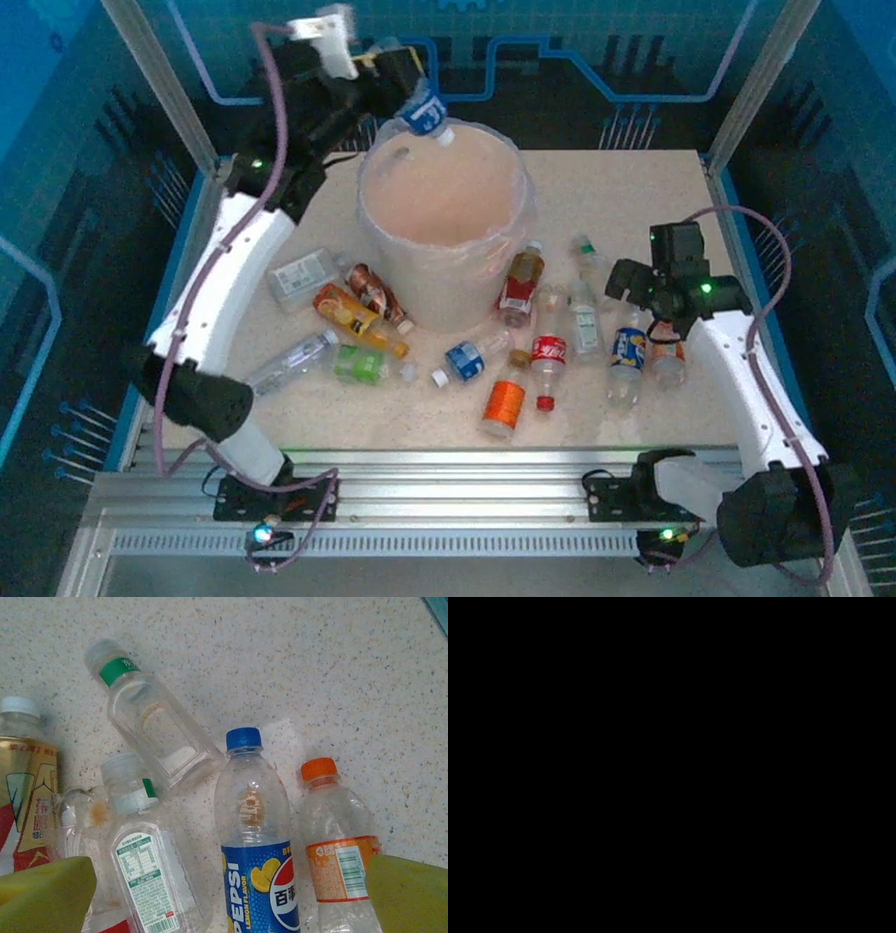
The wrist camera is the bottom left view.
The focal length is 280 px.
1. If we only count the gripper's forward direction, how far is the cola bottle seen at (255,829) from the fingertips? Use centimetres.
I'd say 9.5 cm.
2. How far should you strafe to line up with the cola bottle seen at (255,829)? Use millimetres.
Probably 21 mm to the right.
